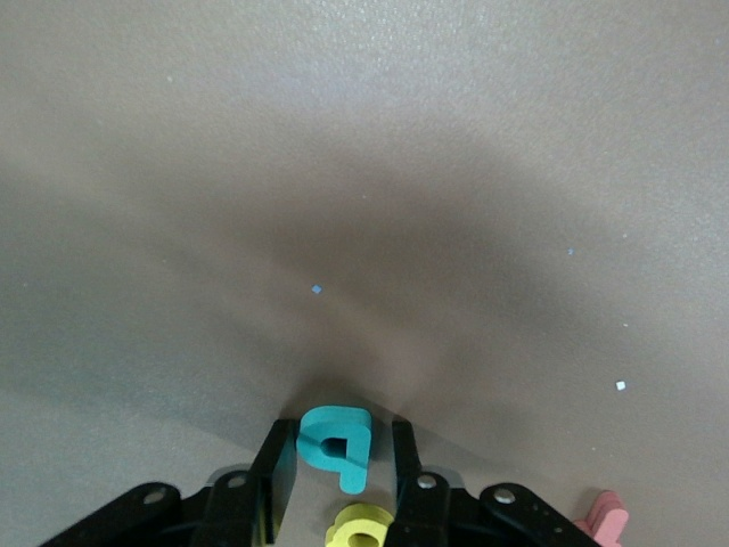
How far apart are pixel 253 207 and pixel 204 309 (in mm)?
37

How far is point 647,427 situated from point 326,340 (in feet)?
0.380

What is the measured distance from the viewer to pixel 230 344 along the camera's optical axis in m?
0.144

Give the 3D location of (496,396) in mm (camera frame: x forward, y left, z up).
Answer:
(149, -43, -40)

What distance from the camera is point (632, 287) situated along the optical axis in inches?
5.26

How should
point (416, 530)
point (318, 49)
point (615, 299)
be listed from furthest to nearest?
point (615, 299) > point (318, 49) > point (416, 530)

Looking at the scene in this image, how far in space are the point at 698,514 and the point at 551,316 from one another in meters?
0.107

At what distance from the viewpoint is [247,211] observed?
0.128 m

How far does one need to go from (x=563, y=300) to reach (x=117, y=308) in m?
0.140

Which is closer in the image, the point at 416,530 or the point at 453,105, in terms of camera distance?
the point at 416,530

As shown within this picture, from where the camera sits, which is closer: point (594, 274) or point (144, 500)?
point (144, 500)

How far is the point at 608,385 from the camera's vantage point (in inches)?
5.77

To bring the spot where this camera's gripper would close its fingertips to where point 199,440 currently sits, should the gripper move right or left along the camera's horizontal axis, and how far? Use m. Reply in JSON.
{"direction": "left", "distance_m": 0.050}

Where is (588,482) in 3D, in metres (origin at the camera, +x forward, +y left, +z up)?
(0.162, -0.082, -0.076)

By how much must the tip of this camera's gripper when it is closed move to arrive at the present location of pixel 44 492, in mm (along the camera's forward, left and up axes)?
(5, 114, -20)

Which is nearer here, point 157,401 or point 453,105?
point 453,105

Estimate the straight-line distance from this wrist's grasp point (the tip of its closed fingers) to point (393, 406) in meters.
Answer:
0.030

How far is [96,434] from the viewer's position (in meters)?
0.159

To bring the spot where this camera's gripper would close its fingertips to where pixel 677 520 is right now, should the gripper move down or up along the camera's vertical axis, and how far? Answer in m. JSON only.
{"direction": "down", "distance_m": 0.030}

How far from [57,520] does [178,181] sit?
0.491 feet

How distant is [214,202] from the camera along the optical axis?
0.127m

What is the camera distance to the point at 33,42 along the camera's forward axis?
0.371ft

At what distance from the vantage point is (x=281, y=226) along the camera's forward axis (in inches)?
5.09

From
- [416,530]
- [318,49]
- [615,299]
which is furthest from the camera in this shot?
[615,299]

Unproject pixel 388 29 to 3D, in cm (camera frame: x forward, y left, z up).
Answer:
(11.0, -0.5, 6.3)

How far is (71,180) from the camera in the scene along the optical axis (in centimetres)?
12.6

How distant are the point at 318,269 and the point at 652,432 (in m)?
0.129
